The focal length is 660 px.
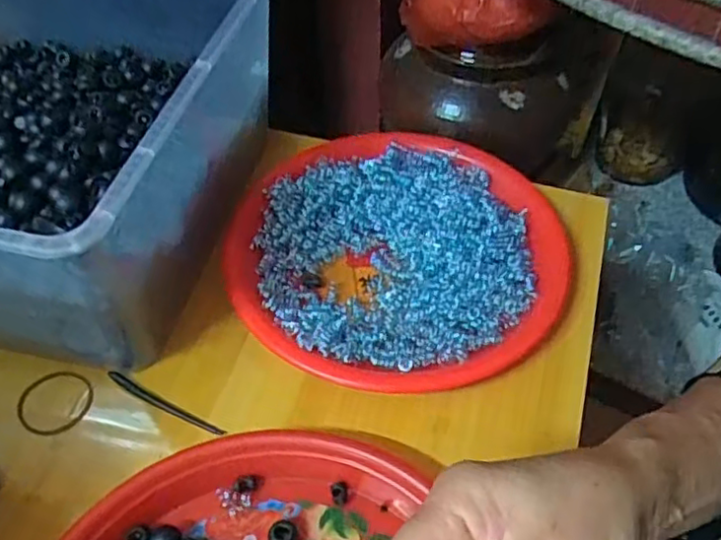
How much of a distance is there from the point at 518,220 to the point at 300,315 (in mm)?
172

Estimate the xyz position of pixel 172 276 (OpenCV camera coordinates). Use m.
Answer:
(-0.113, 0.005, 0.405)

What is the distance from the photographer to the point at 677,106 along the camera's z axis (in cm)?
116.6

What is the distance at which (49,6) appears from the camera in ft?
1.788

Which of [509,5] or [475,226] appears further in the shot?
[509,5]

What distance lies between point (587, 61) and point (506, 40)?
8.59 inches

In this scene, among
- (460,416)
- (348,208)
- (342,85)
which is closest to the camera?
(460,416)

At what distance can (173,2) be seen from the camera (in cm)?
51.0

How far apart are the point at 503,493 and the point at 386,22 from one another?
985 millimetres

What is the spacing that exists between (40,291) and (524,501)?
261 mm

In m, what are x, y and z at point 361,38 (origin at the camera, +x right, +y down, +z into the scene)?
(0.004, -0.379, 1.131)

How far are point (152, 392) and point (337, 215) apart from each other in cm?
17.5

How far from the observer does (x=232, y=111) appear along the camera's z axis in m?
0.526

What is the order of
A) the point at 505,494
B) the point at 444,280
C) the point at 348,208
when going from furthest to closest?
1. the point at 348,208
2. the point at 444,280
3. the point at 505,494

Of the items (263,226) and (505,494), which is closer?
(505,494)

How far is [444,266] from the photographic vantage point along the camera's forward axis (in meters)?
0.441

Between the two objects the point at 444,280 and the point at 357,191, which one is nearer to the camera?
the point at 444,280

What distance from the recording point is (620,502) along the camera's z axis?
223mm

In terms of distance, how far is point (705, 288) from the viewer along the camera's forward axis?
0.971 metres

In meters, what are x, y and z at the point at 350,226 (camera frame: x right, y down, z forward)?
(-0.006, -0.030, 0.475)

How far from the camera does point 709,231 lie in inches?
45.26

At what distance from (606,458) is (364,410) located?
0.172 meters

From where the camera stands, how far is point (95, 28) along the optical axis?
21.61 inches
